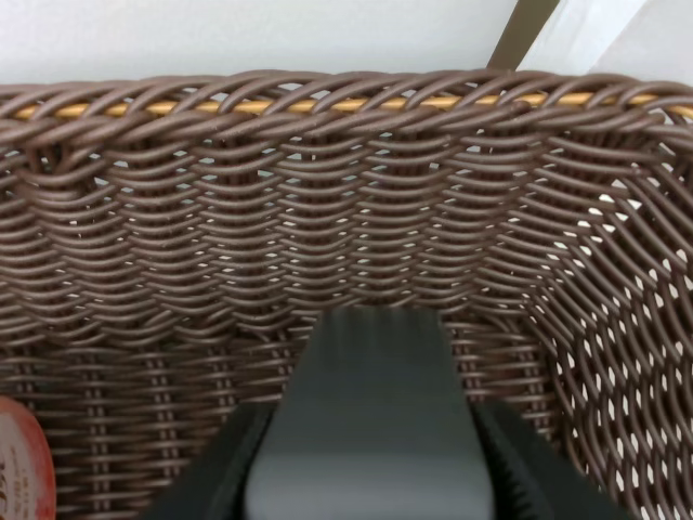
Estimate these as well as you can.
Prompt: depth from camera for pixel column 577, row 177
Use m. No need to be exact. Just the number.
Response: 0.17

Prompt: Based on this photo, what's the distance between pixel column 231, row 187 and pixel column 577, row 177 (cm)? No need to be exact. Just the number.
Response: 9

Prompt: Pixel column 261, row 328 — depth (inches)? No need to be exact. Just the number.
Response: 9

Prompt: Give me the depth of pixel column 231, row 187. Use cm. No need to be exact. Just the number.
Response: 17

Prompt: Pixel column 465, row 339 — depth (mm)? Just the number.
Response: 228

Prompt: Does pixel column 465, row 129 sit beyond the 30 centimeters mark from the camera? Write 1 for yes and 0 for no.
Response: 0

